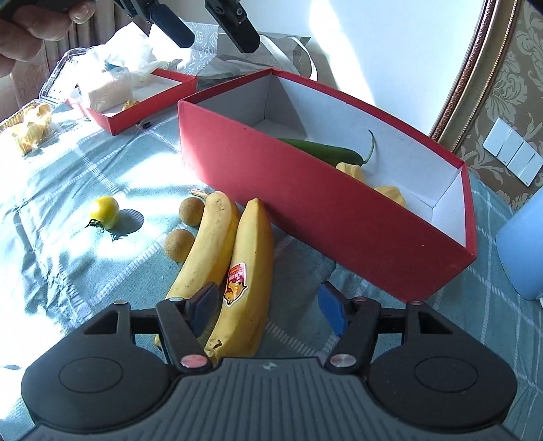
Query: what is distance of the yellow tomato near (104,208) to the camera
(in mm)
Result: 215 millimeters from the camera.
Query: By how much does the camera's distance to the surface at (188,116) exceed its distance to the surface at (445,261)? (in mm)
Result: It's 58 millimeters farther away.
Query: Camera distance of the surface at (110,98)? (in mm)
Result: 364 millimeters from the camera.
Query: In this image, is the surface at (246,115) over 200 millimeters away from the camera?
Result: Yes.
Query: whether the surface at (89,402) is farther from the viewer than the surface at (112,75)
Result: No.
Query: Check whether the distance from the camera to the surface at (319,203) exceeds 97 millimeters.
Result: Yes.
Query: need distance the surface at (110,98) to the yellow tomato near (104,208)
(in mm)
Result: Just about 299 millimeters.
